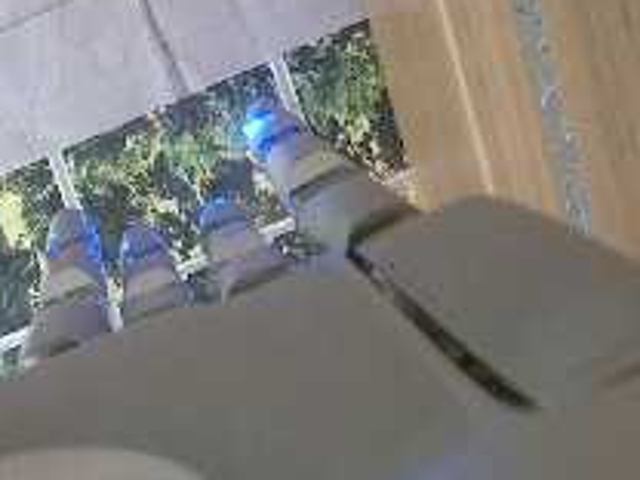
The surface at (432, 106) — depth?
482mm.
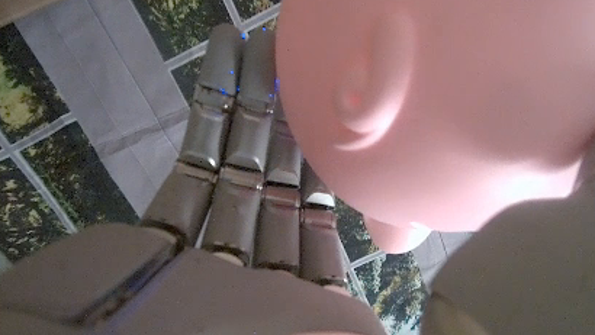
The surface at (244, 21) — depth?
471mm.
